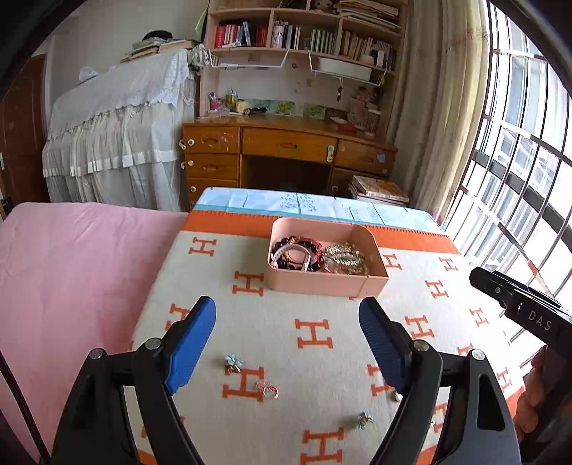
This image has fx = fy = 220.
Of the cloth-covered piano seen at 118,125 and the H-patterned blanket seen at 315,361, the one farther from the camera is the cloth-covered piano.
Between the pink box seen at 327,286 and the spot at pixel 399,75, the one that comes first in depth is the pink box seen at 327,286.
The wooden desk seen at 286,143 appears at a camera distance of forty-one inches.
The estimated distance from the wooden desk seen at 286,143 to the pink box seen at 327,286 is thirty-seven inches.
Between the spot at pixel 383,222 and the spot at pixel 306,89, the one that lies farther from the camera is the spot at pixel 306,89.
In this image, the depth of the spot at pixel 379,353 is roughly three inches.
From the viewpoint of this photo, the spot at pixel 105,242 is twenty inches away.
